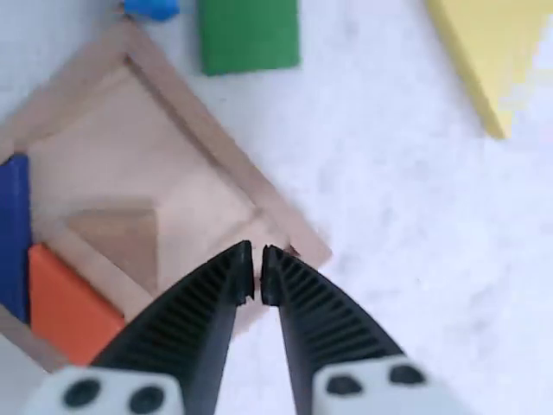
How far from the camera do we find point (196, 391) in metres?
0.080

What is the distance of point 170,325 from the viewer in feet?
0.307

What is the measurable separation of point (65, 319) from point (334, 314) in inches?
4.64

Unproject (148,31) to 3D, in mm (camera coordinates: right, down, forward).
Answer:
(-51, -65, 144)

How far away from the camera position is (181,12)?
0.143 m

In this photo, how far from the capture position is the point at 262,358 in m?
0.173

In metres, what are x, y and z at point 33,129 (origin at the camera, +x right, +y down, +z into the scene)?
(-0.096, -0.030, 0.148)

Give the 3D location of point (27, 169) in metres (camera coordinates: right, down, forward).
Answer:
(-0.098, -0.015, 0.148)

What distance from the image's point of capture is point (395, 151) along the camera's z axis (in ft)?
0.516

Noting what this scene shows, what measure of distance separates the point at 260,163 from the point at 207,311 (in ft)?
0.237

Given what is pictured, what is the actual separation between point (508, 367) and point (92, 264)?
188 mm

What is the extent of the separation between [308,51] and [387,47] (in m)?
0.030

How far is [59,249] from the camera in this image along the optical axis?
15.8 centimetres

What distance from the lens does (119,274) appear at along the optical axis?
0.527 ft

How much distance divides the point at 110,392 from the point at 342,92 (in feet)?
0.409

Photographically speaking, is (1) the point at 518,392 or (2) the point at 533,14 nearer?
(2) the point at 533,14

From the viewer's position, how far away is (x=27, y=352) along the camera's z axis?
159mm

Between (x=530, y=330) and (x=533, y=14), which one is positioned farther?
(x=530, y=330)

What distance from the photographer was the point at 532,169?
16.1 centimetres

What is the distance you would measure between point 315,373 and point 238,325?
9.4 centimetres
